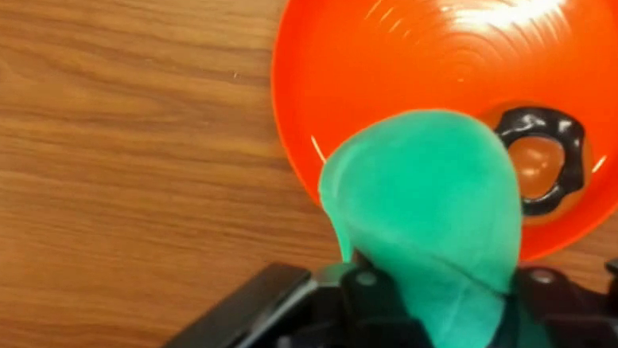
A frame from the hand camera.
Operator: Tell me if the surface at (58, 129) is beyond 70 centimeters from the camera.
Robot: No.
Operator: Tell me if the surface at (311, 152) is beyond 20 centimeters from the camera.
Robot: Yes.
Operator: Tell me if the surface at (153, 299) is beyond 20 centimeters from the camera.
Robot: Yes.
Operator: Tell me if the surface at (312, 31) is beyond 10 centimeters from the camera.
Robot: Yes.
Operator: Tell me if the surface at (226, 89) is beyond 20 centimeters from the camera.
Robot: Yes.
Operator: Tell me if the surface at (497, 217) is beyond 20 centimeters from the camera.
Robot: No.
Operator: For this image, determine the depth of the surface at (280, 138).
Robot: Around 31 centimeters.
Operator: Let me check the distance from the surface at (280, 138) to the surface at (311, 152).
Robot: Around 2 centimeters.
